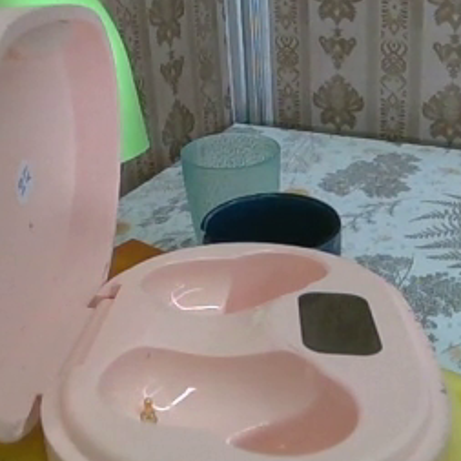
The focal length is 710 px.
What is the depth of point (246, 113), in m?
0.938
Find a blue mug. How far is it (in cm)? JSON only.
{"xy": [266, 217], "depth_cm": 49.2}
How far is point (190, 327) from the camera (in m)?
0.075
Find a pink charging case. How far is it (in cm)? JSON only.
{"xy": [239, 399], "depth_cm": 6.8}
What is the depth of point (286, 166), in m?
0.768
